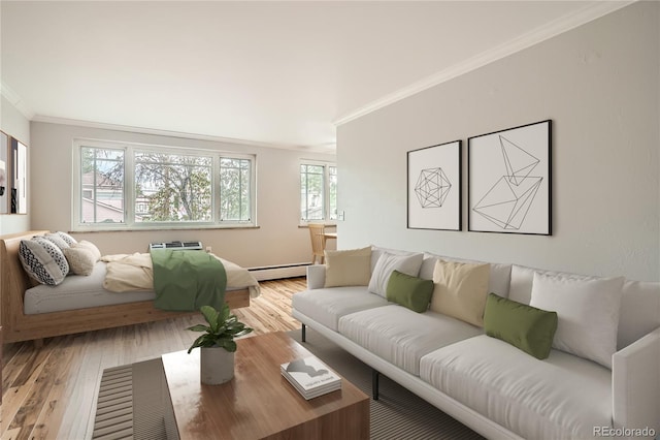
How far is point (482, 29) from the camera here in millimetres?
2338

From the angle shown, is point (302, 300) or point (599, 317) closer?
point (599, 317)

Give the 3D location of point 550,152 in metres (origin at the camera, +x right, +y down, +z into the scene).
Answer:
(1.54, -0.47, 2.34)

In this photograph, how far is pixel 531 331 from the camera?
1.72 meters

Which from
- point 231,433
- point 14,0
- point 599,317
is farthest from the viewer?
point 14,0

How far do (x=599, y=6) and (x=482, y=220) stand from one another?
5.11 feet

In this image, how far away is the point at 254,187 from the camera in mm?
5996

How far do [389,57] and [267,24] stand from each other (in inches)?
40.2

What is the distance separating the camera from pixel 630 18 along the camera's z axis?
77.2 inches

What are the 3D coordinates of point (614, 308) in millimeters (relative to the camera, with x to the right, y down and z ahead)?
(1388, 431, 1634)

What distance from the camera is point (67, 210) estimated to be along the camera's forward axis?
4.54m

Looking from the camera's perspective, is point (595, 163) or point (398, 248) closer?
point (595, 163)

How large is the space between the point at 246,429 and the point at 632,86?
2719 mm

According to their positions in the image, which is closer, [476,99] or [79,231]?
[476,99]

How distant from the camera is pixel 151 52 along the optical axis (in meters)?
2.61

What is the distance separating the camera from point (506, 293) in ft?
7.25

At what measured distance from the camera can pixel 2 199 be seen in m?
3.28

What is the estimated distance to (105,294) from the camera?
3.12m

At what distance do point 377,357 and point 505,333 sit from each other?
78 cm

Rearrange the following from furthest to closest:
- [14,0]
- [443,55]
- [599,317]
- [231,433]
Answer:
[443,55] > [14,0] > [599,317] > [231,433]

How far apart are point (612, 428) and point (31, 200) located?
5878 mm

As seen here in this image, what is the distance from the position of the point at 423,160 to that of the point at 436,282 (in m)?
1.36

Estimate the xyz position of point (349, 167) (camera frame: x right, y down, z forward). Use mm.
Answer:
(251, -685, 4398)
